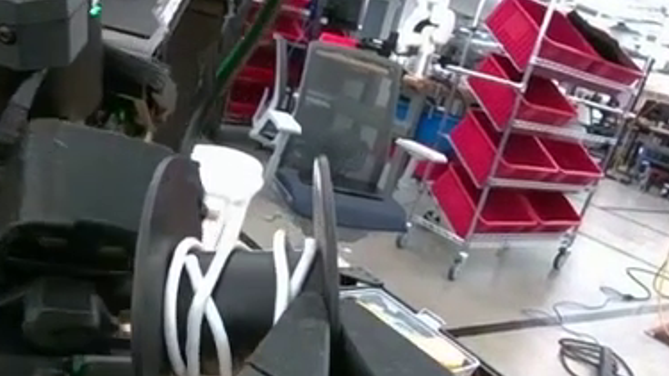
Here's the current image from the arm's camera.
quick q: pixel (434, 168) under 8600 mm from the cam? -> yes
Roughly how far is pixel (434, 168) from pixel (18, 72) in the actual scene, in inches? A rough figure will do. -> about 139 in
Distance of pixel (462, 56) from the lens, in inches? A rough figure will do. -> about 146 in
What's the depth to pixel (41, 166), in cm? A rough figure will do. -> about 18 cm
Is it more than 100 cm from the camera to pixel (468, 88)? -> yes
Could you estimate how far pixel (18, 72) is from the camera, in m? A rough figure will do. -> about 0.20 m
